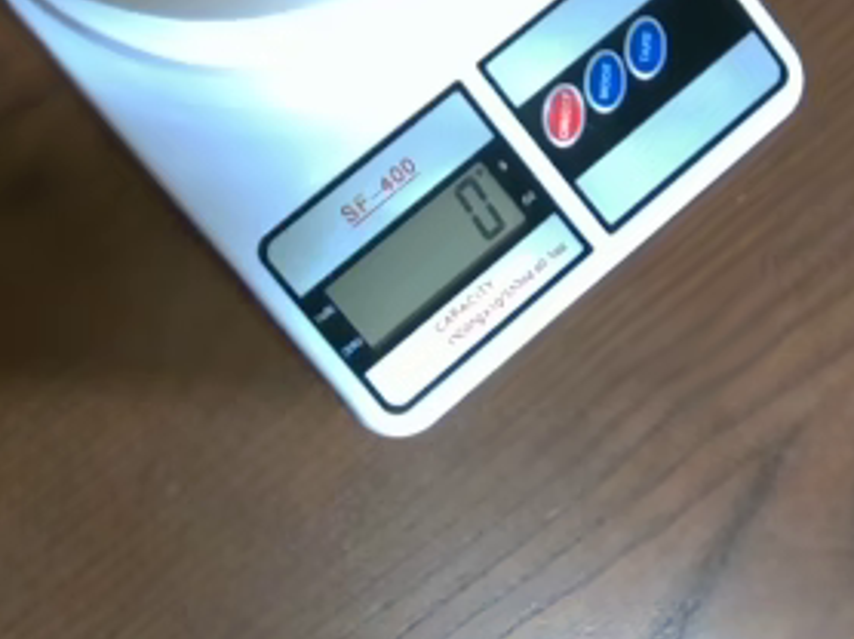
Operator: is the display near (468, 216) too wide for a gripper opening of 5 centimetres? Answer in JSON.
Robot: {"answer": false}
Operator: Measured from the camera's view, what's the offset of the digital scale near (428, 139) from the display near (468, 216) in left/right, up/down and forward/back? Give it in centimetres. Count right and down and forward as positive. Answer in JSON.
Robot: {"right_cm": -1.0, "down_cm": -1.9, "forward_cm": -0.2}
